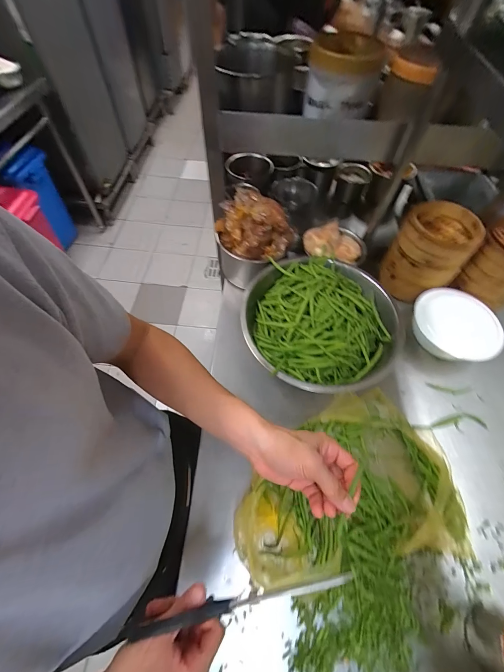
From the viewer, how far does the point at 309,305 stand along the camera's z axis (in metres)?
0.53

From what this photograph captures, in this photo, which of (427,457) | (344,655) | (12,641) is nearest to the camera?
(12,641)

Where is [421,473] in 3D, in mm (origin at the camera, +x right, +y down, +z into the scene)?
(326, 265, 531)

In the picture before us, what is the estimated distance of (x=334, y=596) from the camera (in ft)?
1.44

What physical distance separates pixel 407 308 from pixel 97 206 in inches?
85.97

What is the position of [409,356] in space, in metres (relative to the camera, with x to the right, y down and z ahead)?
(0.373, 0.049, 0.656)

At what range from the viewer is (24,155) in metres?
1.61

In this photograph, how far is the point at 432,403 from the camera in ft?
2.01

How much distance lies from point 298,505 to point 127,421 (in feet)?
1.09

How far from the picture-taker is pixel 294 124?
0.57 meters

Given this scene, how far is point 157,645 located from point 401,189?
52.40 inches

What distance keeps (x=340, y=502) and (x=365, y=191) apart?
109.2 centimetres

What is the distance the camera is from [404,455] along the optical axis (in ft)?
1.83

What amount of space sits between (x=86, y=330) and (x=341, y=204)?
1069 mm

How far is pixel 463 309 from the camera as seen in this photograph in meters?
0.64

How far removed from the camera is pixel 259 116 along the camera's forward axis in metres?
0.57

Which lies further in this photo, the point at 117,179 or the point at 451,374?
the point at 117,179

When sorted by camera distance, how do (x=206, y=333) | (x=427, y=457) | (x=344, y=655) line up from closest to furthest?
(x=344, y=655)
(x=427, y=457)
(x=206, y=333)

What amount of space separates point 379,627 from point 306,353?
426mm

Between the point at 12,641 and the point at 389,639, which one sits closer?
the point at 12,641

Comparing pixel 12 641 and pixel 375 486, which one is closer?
pixel 12 641

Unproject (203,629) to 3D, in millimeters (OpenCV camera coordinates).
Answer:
(-54, 326, 307)

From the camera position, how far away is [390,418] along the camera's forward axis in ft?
1.89
